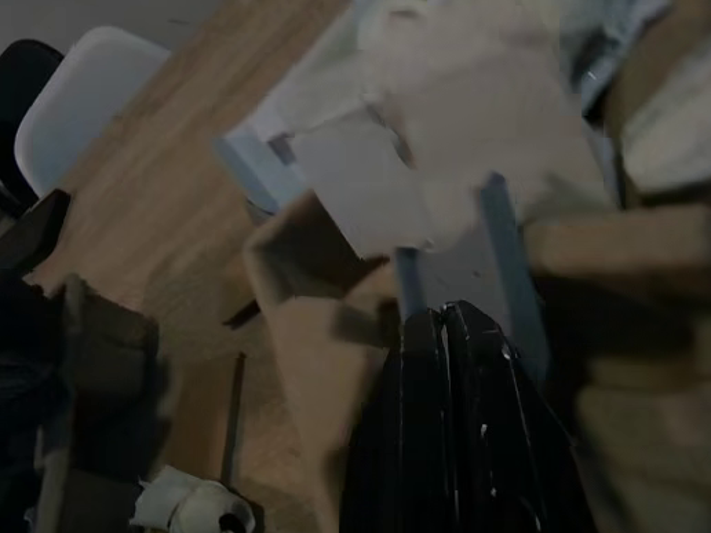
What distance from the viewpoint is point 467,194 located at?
12.9cm

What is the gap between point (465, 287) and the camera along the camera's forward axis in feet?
0.39

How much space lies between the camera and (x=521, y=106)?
123 mm

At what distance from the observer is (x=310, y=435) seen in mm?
132

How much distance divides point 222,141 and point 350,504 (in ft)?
0.68

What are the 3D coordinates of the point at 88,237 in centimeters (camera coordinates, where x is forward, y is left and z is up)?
(48.2, 22.6, 2.5)

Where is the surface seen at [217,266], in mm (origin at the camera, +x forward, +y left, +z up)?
(313, 76, 1)

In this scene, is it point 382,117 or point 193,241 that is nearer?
point 382,117

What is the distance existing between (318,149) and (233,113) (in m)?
0.26

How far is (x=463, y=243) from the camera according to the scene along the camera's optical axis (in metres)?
0.12

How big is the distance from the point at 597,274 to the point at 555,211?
0.068ft

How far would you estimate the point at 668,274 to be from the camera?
0.341 ft

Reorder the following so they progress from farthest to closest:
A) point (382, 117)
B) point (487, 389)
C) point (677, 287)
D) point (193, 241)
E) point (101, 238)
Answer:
point (101, 238) > point (193, 241) > point (382, 117) > point (677, 287) > point (487, 389)

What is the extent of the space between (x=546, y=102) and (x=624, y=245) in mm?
37

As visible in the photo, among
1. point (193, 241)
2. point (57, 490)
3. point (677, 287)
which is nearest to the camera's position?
point (677, 287)

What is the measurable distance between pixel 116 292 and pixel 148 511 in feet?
0.64

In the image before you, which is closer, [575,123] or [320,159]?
[575,123]

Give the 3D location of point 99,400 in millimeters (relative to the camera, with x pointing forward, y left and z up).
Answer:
(275, 123, -64)

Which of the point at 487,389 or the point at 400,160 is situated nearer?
the point at 487,389

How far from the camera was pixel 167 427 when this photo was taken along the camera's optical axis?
27.7 centimetres

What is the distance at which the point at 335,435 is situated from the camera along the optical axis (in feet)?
0.42

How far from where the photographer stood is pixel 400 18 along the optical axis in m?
0.15

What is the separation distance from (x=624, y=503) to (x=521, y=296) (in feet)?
0.14
